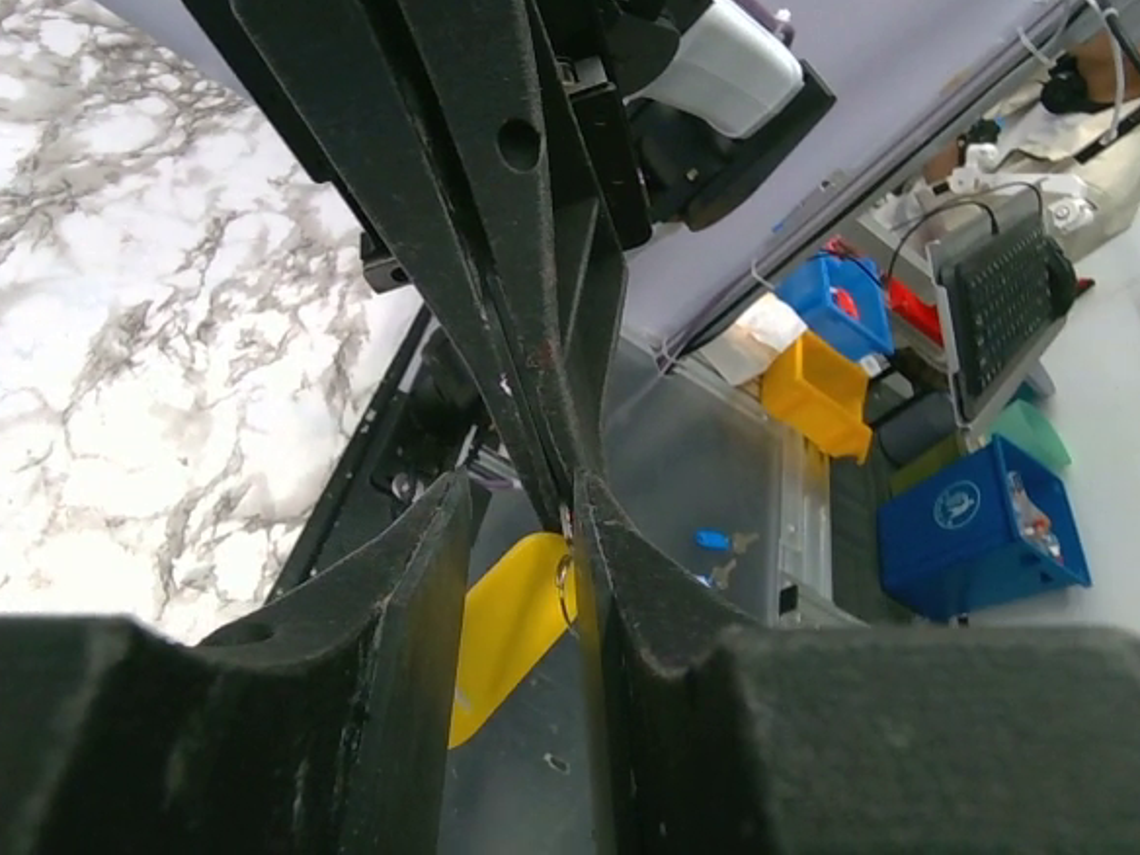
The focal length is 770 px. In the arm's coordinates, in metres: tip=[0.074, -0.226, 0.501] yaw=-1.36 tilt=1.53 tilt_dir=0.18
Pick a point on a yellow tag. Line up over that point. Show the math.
Yellow tag: at (512, 621)
Spot straight below the gripper: (148, 822)
Error right in the image ≈ 0.010 m
Error up in the image ≈ -0.017 m, after correcting for the viewing angle (in raw pixels, the point is above the landing spot)
Image right, in the arm's axes = (cos(yaw), sin(yaw)) = (cos(-1.36), sin(-1.36)) = (0.209, -0.978)
Image up, in the arm's axes = (-sin(yaw), cos(yaw)) = (0.978, 0.209)
Move = error right · image right + error up · image up = 0.010 · (0.209, -0.978) + (-0.017) · (0.978, 0.209) = (-0.015, -0.013) m
Target = tip + move = (0.074, -0.226) + (-0.015, -0.013) = (0.059, -0.239) m
Distance to move = √((-0.015)² + (-0.013)²) = 0.01985 m
Lined up to begin with (within 0.02 m)? 0.01985 < 0.02, so yes
